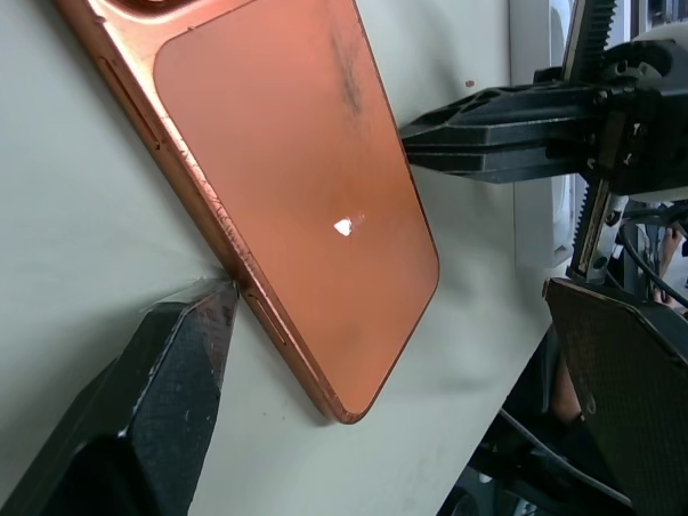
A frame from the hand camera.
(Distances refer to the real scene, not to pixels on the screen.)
* **point-to-point distance the point at [33, 314]–the point at [629, 95]:** 0.170 m.
* **measured depth of the point at [237, 348]:** 0.106 m.
* **the point at [33, 314]/the point at [606, 55] farther from lens:** The point at [606, 55].
